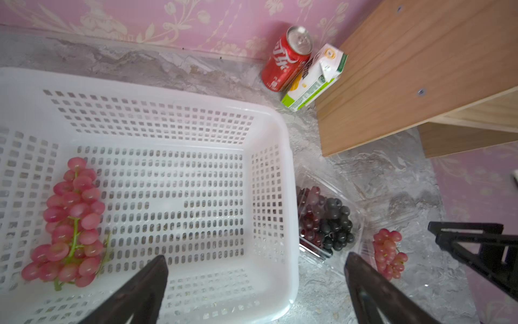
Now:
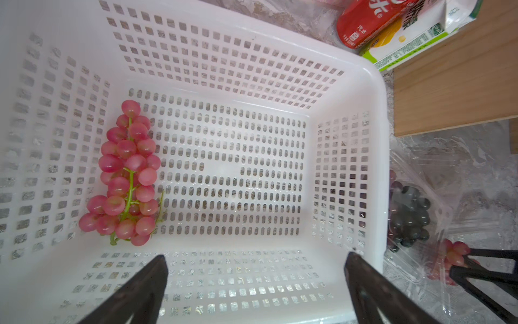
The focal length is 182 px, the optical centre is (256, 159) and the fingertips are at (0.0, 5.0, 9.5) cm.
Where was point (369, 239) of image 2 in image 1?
[286, 248]
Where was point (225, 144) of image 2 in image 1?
[168, 182]
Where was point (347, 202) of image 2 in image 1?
[272, 219]
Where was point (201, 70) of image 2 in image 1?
[139, 126]
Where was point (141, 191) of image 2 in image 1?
[85, 234]
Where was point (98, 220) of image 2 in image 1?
[41, 268]
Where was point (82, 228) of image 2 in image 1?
[25, 278]
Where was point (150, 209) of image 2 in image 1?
[94, 251]
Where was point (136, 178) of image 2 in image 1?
[80, 224]
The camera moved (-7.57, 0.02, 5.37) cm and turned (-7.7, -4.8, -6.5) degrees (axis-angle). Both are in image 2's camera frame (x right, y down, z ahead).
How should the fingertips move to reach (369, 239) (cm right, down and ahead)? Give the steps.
Match in image 1: (286, 248)
Lens distortion: small
With the camera's turn undone = (286, 248) rotated by (7.7, 4.8, 6.5) degrees = (291, 224)
Parallax in x = 291 - 369 = -78 px
Pixels from centre = 291 - 256 = 35 px
Depth = (focal length · move right - pixels from centre · move ahead) / parallax = (182 · (-7.57) - 35 · 5.37) / (-78) = (-1377.74 - 187.95) / (-78) = -1565.69 / (-78) = 20.1 cm
Right of the camera ≈ 12.5 cm
Down from the camera ≈ 8.3 cm
From the fingertips = (right, down, depth) - fingertips = (12.5, 8.3, 20.1) - (0.0, 5.0, 9.5) = (12.5, 3.3, 10.6) cm
Would closing now pinch that exact spot? no
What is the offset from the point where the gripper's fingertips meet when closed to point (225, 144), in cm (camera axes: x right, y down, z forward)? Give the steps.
Match in image 1: (168, 182)
Lens distortion: small
With the camera's turn undone = (168, 182) rotated by (7.7, 4.8, 6.5) degrees = (186, 148)
Parallax in x = 186 - 225 = -39 px
Pixels from centre = 186 - 256 = -70 px
Depth = (focal length · move right - pixels from centre · move ahead) / parallax = (182 · (-7.57) - (-70) · 5.37) / (-39) = (-1377.74 - (-375.9)) / (-39) = -1001.84 / (-39) = 25.7 cm
Right of the camera = (x - centre x) · depth / focal length = (225 - 256) · 25.7 / 182 = -4.4 cm
Down from the camera = (y - centre y) · depth / focal length = (144 - 159) · 25.7 / 182 = -2.1 cm
From the fingertips = (right, down, depth) - fingertips = (-4.4, -2.1, 25.7) - (0.0, 5.0, 9.5) = (-4.4, -7.1, 16.2) cm
Would closing now pinch that exact spot? no
